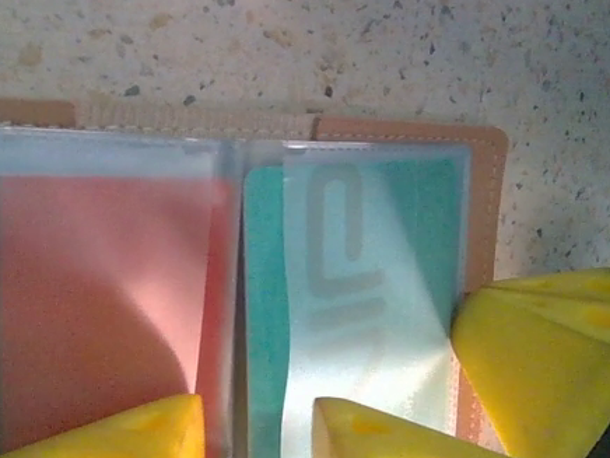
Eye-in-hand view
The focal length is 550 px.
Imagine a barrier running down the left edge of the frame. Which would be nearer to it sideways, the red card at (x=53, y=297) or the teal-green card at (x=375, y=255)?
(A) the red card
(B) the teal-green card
(A) the red card
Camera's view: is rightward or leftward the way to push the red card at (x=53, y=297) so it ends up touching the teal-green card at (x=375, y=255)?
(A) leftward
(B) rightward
(B) rightward
